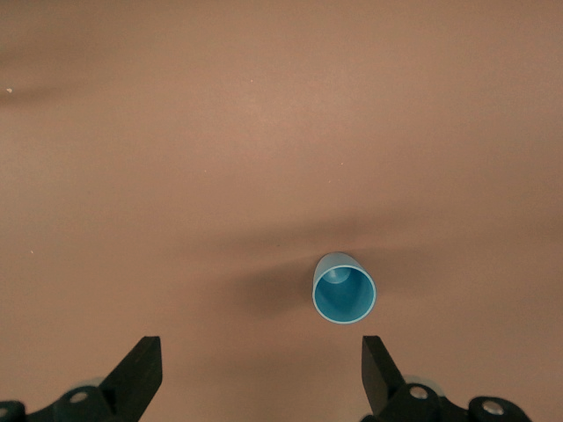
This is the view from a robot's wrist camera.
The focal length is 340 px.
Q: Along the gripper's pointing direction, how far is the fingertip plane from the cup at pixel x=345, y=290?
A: 0.336 m
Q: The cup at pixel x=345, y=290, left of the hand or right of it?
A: Right
